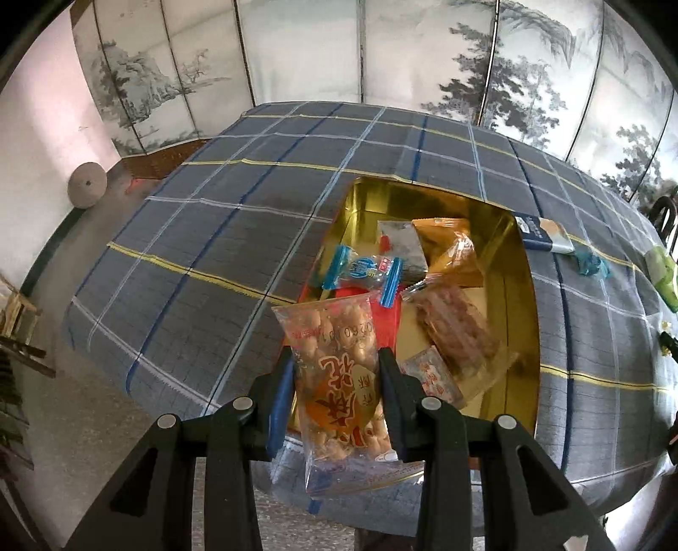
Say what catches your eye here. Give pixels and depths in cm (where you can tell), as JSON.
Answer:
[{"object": "blue-ended candy", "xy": [367, 271], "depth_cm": 20.4}, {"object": "small teal candy", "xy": [591, 262]}, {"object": "gold tin", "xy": [518, 305], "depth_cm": 19.0}, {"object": "navy biscuit pack", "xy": [542, 231], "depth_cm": 25.4}, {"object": "red packet", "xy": [390, 321], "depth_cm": 19.5}]

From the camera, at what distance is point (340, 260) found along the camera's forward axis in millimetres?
225

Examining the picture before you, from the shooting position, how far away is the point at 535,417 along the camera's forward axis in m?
0.12

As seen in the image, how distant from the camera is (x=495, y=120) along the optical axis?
74.5cm

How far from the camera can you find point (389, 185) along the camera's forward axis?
0.818 feet

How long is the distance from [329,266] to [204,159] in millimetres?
380

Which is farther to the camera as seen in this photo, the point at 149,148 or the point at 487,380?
the point at 149,148

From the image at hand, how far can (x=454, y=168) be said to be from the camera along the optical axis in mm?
353

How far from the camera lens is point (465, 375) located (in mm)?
174

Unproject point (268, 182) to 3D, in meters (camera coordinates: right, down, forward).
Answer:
(-0.098, -0.148, 0.339)

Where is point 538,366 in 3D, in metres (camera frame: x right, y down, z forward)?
(0.140, 0.055, 0.136)

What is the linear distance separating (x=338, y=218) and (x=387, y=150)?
0.786 ft

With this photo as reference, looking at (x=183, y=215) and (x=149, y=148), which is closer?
(x=183, y=215)

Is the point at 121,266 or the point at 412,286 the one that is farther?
the point at 121,266

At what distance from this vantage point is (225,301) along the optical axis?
234 mm

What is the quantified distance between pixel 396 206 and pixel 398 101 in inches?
36.26

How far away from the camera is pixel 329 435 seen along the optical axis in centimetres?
10.0

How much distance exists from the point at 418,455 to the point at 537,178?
52.9 cm
